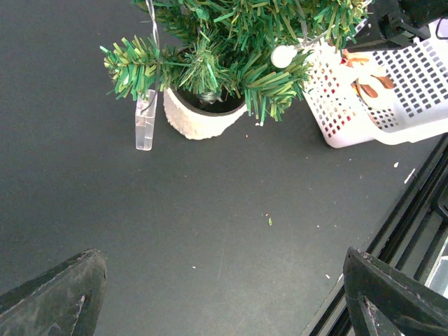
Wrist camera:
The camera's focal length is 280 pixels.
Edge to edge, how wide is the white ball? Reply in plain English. Approximately 0.016 m.
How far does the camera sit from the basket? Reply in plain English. 0.471 m.
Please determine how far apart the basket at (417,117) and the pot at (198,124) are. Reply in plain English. About 0.402 m.
